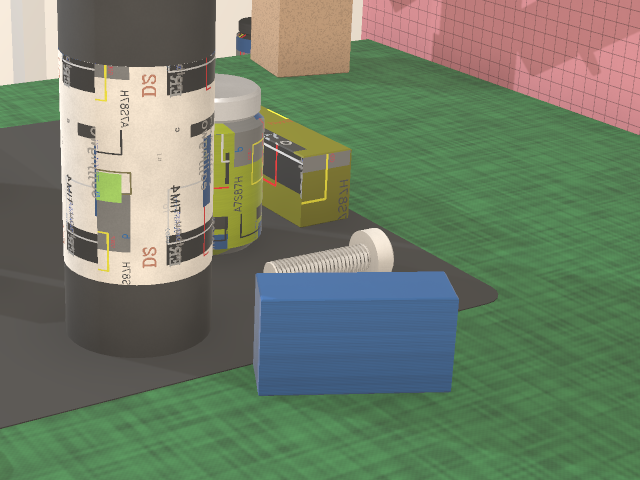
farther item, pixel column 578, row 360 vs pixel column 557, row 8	Pixel column 557, row 8
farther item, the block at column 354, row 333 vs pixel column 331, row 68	Pixel column 331, row 68
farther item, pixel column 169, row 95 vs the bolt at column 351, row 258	The bolt at column 351, row 258
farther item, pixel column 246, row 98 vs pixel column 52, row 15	Pixel column 52, row 15
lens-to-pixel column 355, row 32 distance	369 cm
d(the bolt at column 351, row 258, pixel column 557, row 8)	45 cm
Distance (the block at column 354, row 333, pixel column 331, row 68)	60 cm
